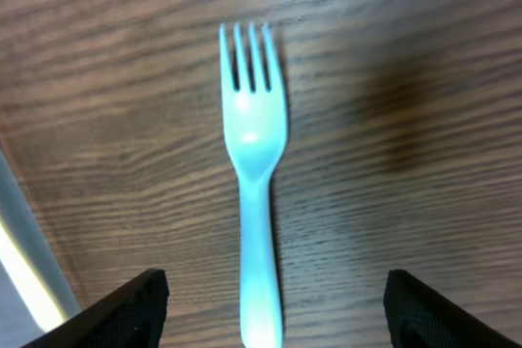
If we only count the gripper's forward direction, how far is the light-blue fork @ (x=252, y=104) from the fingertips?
0.05 m
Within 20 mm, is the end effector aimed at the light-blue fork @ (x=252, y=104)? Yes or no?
no
